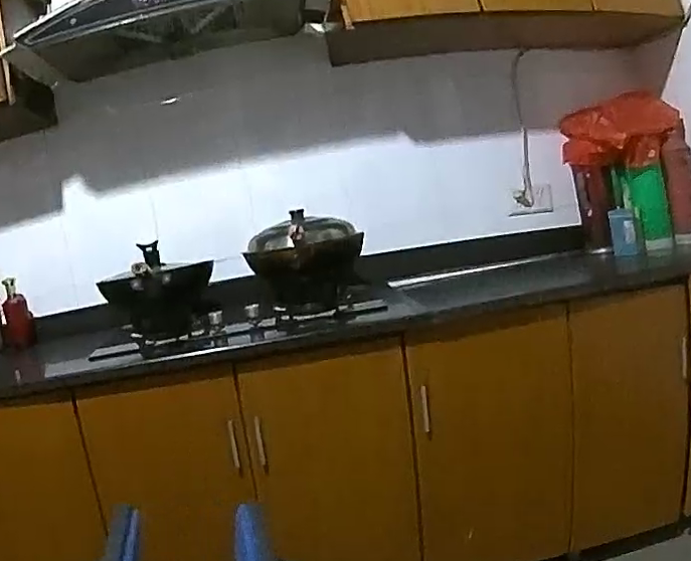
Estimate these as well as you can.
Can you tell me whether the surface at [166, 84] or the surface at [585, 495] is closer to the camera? The surface at [585, 495]
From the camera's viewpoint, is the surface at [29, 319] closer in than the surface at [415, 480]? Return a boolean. False
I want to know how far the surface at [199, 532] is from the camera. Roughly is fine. 1.3 metres
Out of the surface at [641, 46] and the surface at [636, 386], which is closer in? The surface at [636, 386]
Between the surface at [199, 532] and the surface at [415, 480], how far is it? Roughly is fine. 0.5 metres
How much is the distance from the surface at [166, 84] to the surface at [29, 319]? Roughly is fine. 0.9 metres
